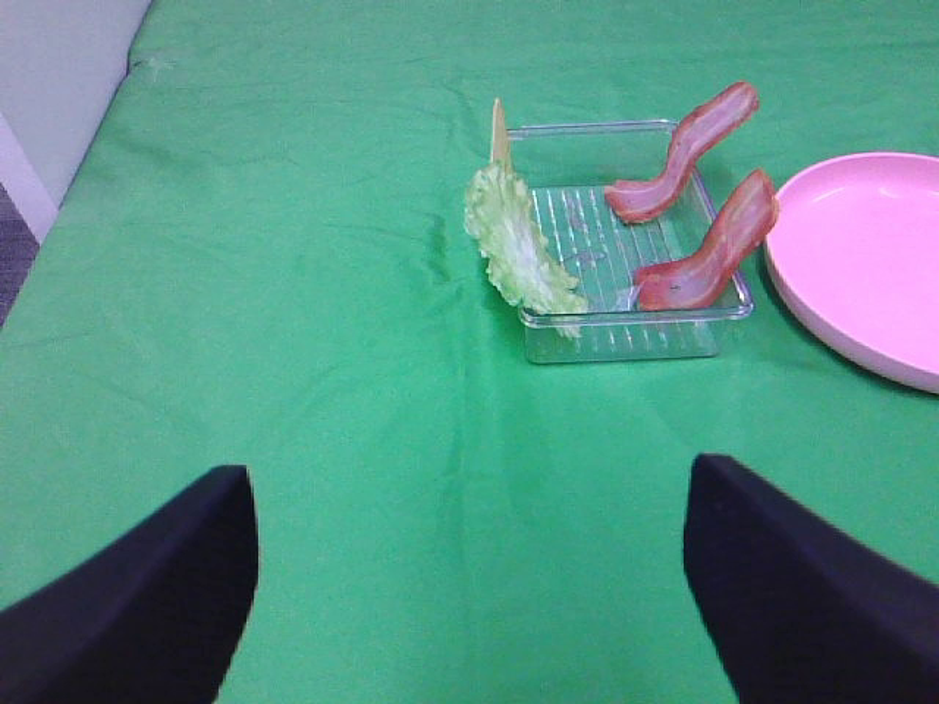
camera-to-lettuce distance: 43 centimetres
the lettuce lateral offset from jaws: Right by 3 centimetres
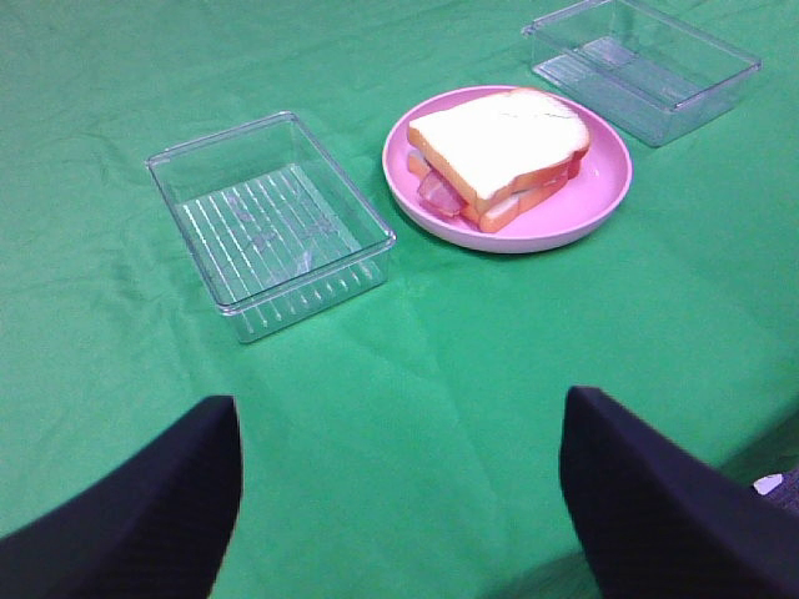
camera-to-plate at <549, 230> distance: 51 centimetres
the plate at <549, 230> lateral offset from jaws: Right by 13 centimetres
